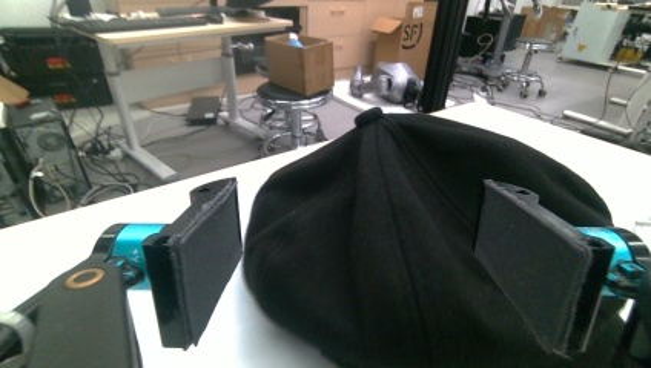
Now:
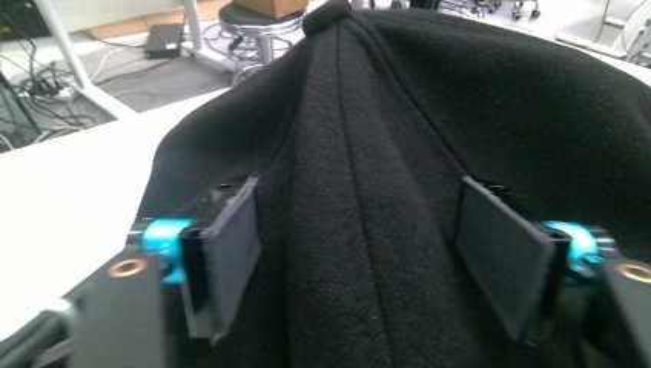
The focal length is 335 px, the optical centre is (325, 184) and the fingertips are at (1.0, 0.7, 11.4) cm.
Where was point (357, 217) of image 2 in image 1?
[394, 228]
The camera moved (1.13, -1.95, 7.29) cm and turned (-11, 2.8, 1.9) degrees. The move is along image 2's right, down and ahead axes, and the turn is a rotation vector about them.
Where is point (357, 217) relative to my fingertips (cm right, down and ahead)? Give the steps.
Match in image 1: (394, 228)
Lens distortion: small
Corrected for the turn = (394, 228) rotated by (11, -2.8, -1.9) degrees = (377, 161)
Shift in y = 161 − 217 = -56 px
Pixels from centre = 161 − 184 = -23 px
Depth = (focal length × move down − pixels from centre × move ahead) / shift = (335 × (-1.95) − (-23) × 7.29) / (-56) = (-653.25 − (-167.67)) / (-56) = -485.58 / (-56) = 8.7 cm
Right of the camera = (x − centre x) × depth / focal length = (357 − 325) × 8.7 / 335 = 0.8 cm
Down from the camera = (y − centre y) × depth / focal length = (217 − 184) × 8.7 / 335 = 0.9 cm
From the fingertips = (right, down, depth) − fingertips = (0.8, 0.9, 8.7) − (1.0, 0.7, 11.4) = (-0.2, 0.2, -2.7) cm
Would the fingertips close on that exact spot? maybe
